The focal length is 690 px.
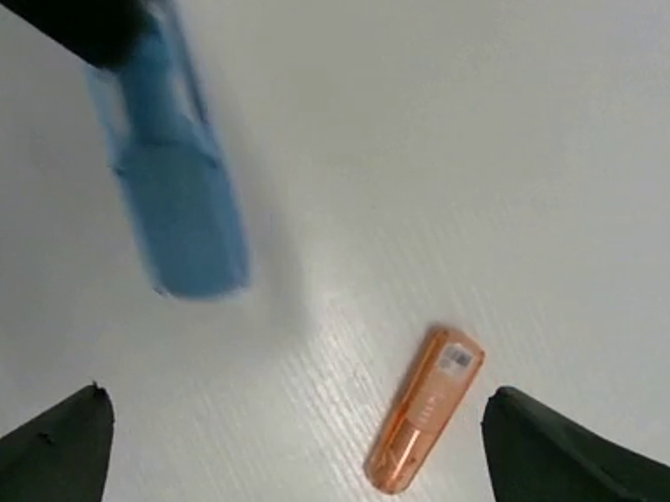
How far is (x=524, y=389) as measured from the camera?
13.55 inches

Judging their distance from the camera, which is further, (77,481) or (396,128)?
(396,128)

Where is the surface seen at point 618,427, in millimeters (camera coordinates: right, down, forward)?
(147, 92, 354)

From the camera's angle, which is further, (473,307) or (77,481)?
(473,307)

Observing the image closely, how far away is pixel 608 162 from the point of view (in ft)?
1.14

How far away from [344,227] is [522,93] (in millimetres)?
109

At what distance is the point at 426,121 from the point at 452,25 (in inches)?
1.83

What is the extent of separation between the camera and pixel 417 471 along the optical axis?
1.072 feet

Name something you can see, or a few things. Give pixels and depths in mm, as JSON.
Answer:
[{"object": "orange highlighter", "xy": [424, 412], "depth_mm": 324}]

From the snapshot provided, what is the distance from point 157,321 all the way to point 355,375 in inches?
3.81

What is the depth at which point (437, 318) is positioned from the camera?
335 millimetres

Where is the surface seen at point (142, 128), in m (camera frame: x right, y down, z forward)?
(-0.041, -0.026, 0.145)

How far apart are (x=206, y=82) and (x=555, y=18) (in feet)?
0.56

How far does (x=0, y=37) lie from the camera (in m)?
0.30

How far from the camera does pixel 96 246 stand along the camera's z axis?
307 mm

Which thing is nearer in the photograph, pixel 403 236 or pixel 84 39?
pixel 84 39

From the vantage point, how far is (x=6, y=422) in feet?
0.99

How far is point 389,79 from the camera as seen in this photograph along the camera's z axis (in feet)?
1.08
